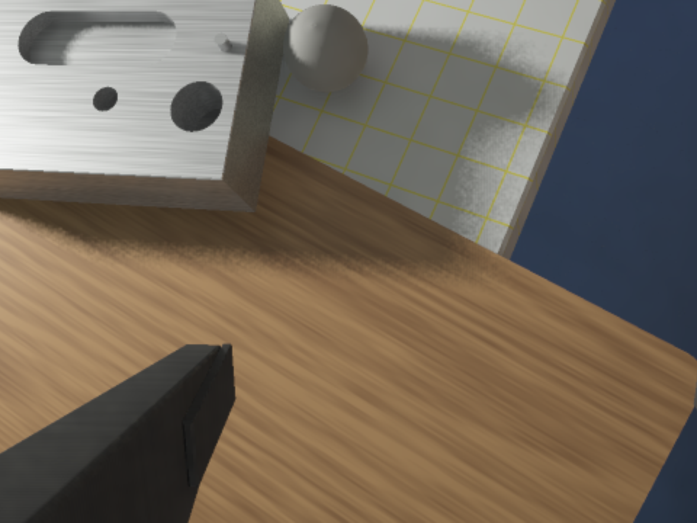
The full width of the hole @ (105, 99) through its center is 1.2 cm.
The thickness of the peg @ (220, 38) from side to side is 0.6 cm.
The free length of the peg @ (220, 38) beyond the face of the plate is 0.7 cm.
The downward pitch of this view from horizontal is 69 degrees.
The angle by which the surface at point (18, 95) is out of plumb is 90 degrees.
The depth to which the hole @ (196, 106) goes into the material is 2.6 cm.
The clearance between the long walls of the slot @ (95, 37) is 2.9 cm.
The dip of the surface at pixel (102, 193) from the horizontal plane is 90 degrees.
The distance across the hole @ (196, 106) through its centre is 2.5 cm.
